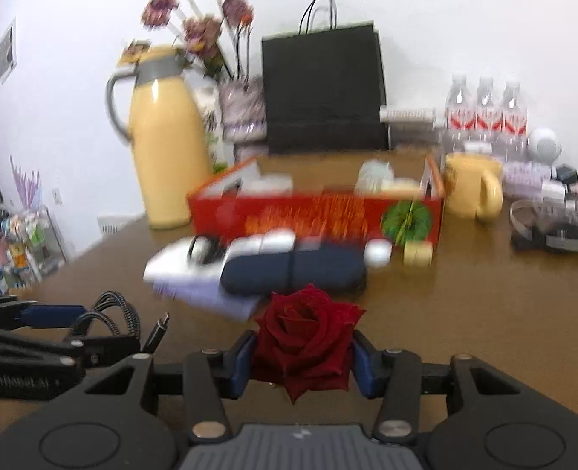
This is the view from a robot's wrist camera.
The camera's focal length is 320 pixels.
- Where in the image do you see the brown table, and how far from the camera (in centimetres)? Answer unknown if you can't see it.
- (497, 315), 23 cm
- Locate a dark blue case and estimate the distance from the camera (centimetres). Answer unknown if you can't see it.
- (297, 268), 29 cm
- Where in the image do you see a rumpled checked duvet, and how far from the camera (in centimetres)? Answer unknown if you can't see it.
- unknown
- Where in the image do you see a red open box, and how far from the camera (in centimetres)? Answer unknown if you can't see it.
- (314, 217), 37 cm
- How far back from the lens is point (431, 30)? No need to be exact.
- 53 cm.
- Could you estimate how far the yellow thermos is from the camera? No need to be exact. Answer unknown if you can't see it.
- 47 cm.
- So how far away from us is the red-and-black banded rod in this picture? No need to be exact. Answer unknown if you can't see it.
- unknown
